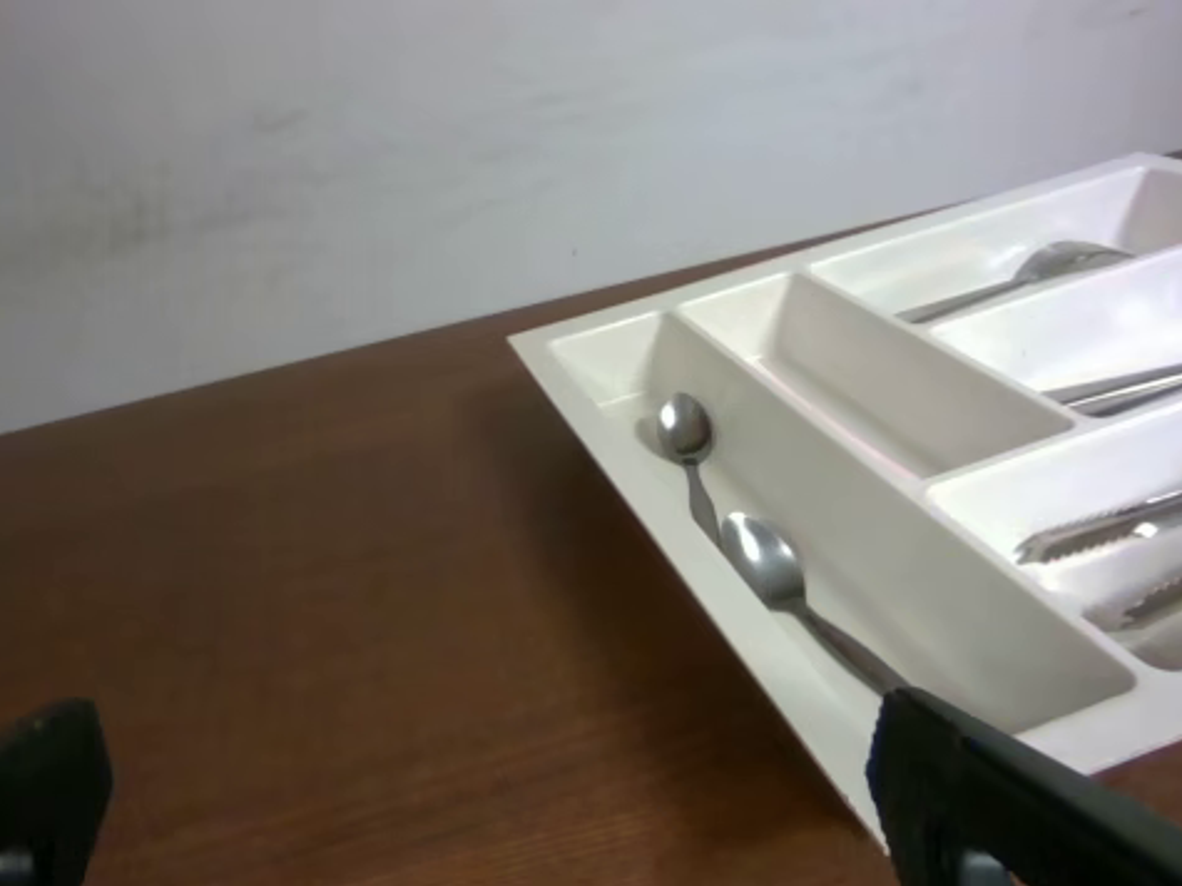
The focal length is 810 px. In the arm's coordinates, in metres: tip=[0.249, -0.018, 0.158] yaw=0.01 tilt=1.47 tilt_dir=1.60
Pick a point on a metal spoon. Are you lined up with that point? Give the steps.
Metal spoon: pixel (683, 419)
Spot straight below the gripper: below the picture
Offset right in the picture ≈ 0.073 m
Offset up in the picture ≈ 0.306 m
Picture right, in the arm's axes = (cos(yaw), sin(yaw)) = (cos(0.01), sin(0.01)) = (1.000, 0.010)
Picture up, in the arm's axes = (-sin(yaw), cos(yaw)) = (-0.010, 1.000)
Move = offset right * picture right + offset up * picture up = 0.073 * (1.000, 0.010) + 0.306 * (-0.010, 1.000) = (0.070, 0.307) m
Goal = tip + move = (0.249, -0.018) + (0.070, 0.307) = (0.319, 0.289) m
Length of the move = sqrt(0.070^2 + 0.307^2) = 0.315 m
Lined up (within 0.02 m)? 0.315 >= 0.02, so no
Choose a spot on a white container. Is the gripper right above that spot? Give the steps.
White container: pixel (926, 406)
Spot straight below the gripper: below the picture
Offset right in the picture ≈ 0.183 m
Offset up in the picture ≈ 0.273 m
Picture right, in the arm's axes = (cos(yaw), sin(yaw)) = (cos(0.01), sin(0.01)) = (1.000, 0.010)
Picture up, in the arm's axes = (-sin(yaw), cos(yaw)) = (-0.010, 1.000)
Move = offset right * picture right + offset up * picture up = 0.183 * (1.000, 0.010) + 0.273 * (-0.010, 1.000) = (0.180, 0.275) m
Goal = tip + move = (0.249, -0.018) + (0.180, 0.275) = (0.429, 0.257) m
Length of the move = sqrt(0.180^2 + 0.275^2) = 0.329 m
Lined up (within 0.02 m)? 0.329 >= 0.02, so no
